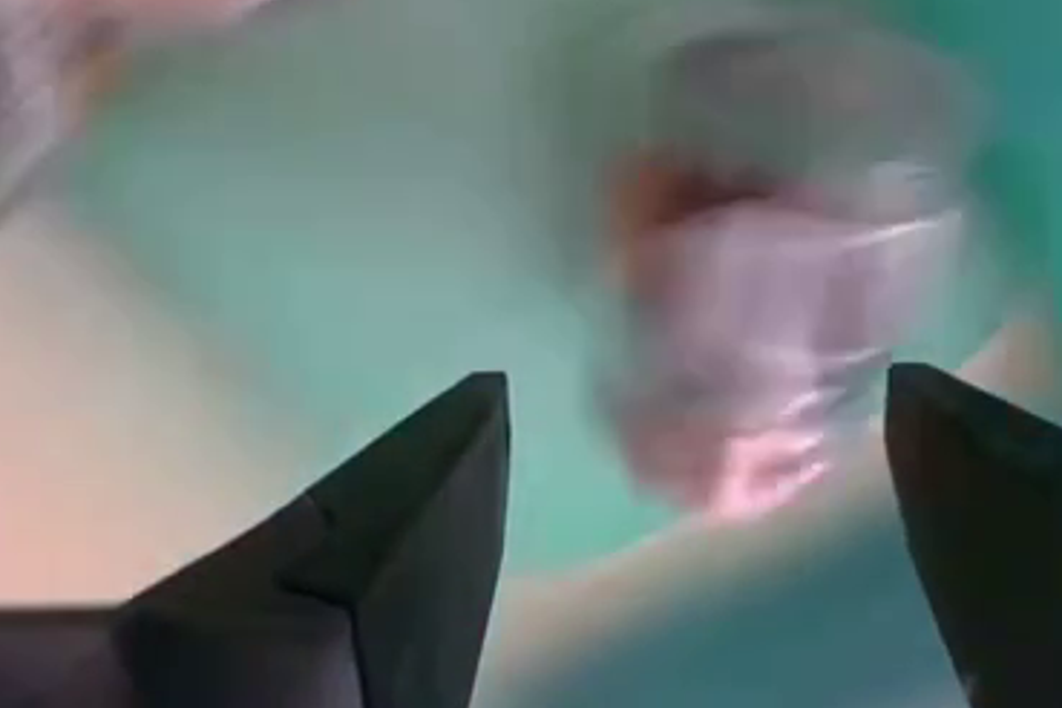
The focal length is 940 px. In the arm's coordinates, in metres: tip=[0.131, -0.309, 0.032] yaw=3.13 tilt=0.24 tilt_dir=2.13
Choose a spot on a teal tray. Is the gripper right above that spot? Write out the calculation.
Teal tray: pixel (510, 243)
Going straight down, the gripper lands at: (640, 255)
Gap right in the picture: about -0.019 m
Gap up in the picture: about 0.001 m
Picture right, in the arm's axes = (cos(yaw), sin(yaw)) = (cos(3.13), sin(3.13)) = (-1.000, 0.012)
Picture up, in the arm's axes = (-sin(yaw), cos(yaw)) = (-0.012, -1.000)
Move = gap right * picture right + gap up * picture up = -0.019 * (-1.000, 0.012) + 0.001 * (-0.012, -1.000) = (0.019, -0.001) m
Target = tip + move = (0.131, -0.309) + (0.019, -0.001) = (0.150, -0.310) m
Distance to move = sqrt(0.019^2 + (-0.001)^2) = 0.019 m
Lined up (within 0.02 m)? 0.019 < 0.02, so yes
